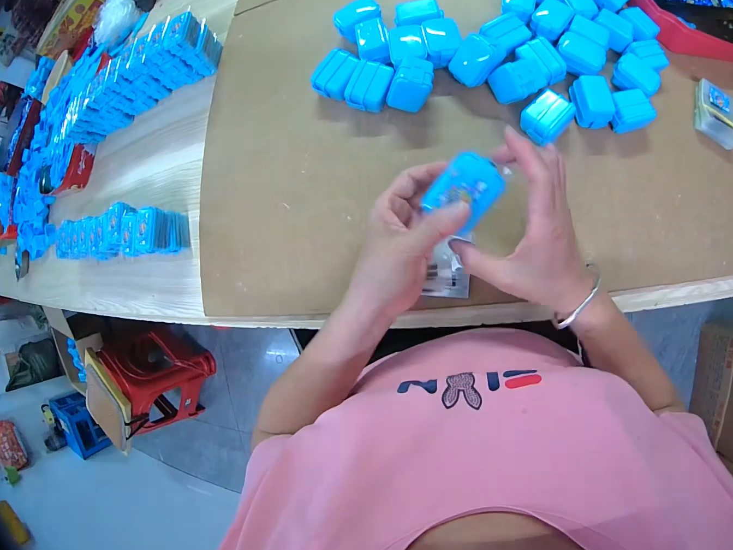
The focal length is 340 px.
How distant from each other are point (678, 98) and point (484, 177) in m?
0.39

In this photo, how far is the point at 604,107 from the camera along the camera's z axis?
0.27 metres

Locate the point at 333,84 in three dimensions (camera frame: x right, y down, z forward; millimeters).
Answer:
(-51, -224, 358)

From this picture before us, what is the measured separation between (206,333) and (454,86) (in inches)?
56.75

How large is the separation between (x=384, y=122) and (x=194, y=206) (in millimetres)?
314

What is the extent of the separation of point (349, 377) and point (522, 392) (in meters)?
0.15

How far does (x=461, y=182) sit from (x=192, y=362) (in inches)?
52.04

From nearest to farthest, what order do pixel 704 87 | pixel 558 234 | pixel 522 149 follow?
pixel 522 149 < pixel 558 234 < pixel 704 87

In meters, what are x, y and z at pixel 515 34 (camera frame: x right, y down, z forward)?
(0.157, -0.287, 0.293)

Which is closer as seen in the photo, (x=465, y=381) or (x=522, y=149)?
(x=522, y=149)

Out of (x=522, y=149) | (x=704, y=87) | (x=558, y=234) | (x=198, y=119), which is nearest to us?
(x=522, y=149)

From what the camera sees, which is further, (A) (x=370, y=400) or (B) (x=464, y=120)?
(B) (x=464, y=120)

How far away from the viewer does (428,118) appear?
1.185ft

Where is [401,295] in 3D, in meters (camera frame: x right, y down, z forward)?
(0.028, 0.016, 0.265)

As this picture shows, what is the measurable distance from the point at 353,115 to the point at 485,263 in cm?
26.1

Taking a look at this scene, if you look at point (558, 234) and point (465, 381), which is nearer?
point (558, 234)

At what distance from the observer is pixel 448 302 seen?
368mm

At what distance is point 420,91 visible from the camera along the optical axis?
31.9cm

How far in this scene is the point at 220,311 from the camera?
0.45 m

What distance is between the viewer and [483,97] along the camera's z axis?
346 millimetres

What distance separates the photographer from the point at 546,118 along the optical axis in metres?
0.29

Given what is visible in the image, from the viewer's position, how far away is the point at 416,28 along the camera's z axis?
321 millimetres

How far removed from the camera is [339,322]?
0.929ft
